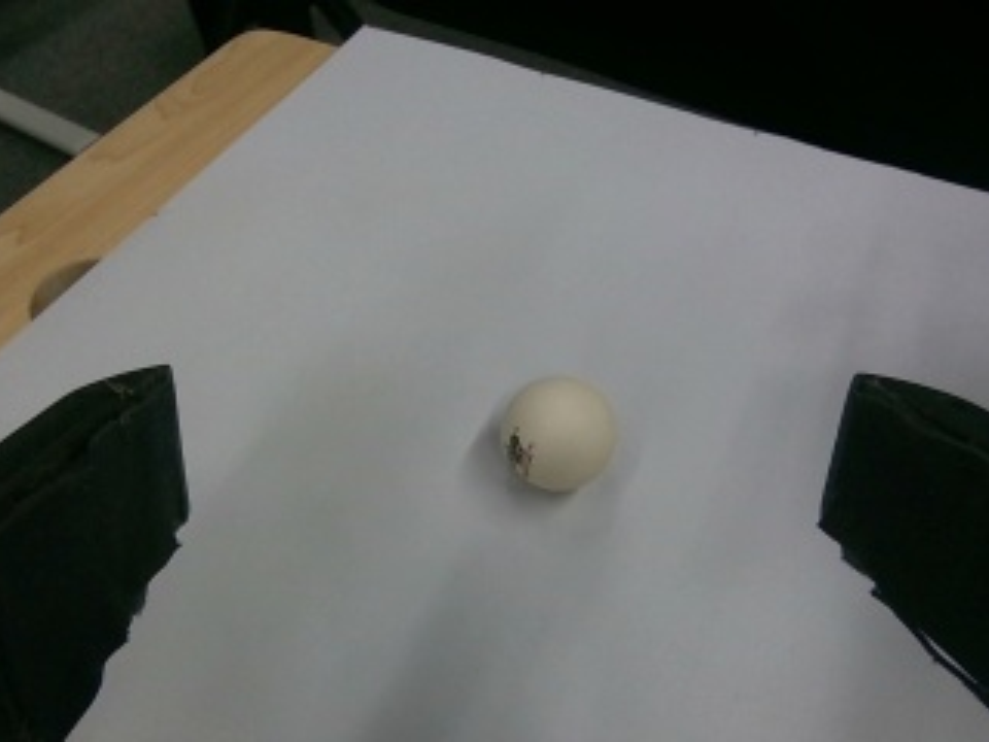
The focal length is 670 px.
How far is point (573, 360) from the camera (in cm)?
28.0
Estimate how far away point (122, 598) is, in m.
0.07
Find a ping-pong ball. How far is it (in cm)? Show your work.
Location: (557, 425)
Edges: (502, 434), (616, 434)
Apparent size = 616 - 502 = 114 px
Actual size ~ 3.9 cm
Depth = focal length * actual size / apparent size = 670 * 3.9 / 114 = 22.9 cm
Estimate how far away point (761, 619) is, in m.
0.22
